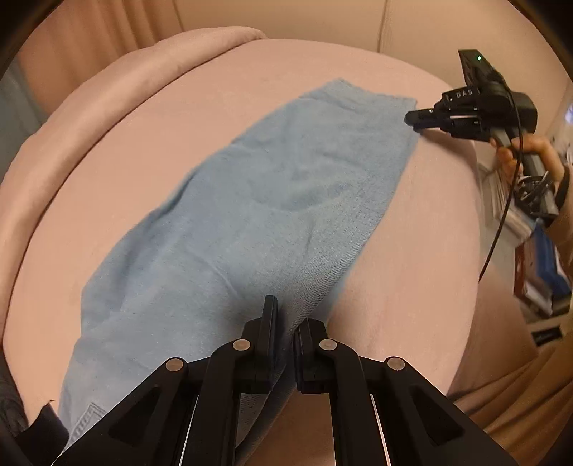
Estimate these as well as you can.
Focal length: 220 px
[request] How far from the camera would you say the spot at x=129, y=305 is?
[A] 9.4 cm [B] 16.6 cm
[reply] B
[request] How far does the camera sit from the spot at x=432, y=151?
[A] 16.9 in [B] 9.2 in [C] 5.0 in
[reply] B
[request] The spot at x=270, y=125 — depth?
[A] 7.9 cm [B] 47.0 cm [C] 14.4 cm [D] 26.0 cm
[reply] D
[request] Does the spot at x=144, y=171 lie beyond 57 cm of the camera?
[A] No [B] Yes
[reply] A
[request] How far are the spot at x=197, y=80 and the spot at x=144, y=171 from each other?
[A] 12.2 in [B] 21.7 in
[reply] A
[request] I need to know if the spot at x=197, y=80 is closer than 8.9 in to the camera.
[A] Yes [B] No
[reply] B
